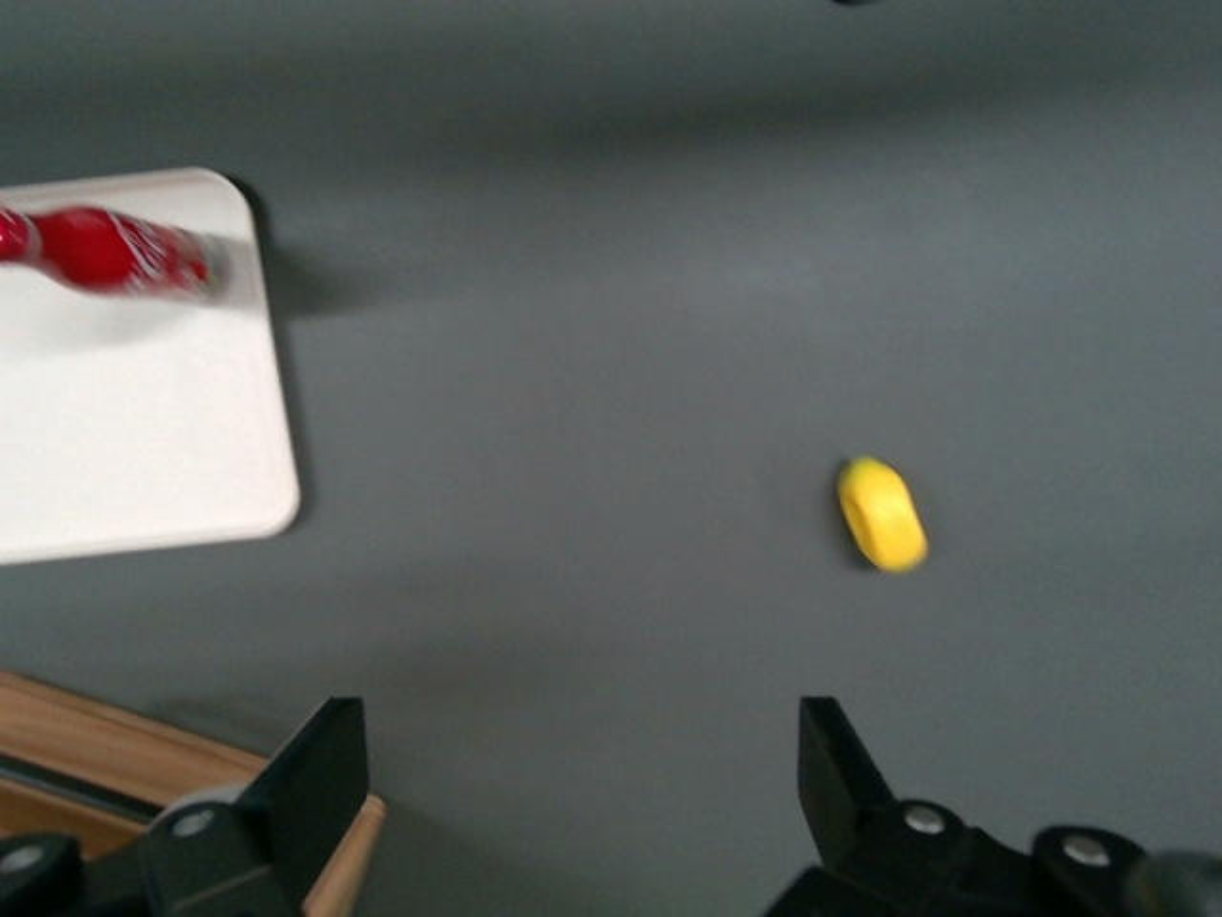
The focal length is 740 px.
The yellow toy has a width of 4.6cm.
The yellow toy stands 5.0cm high.
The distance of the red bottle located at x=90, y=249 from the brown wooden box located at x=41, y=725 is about 35.4cm.
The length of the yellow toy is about 8.8cm.
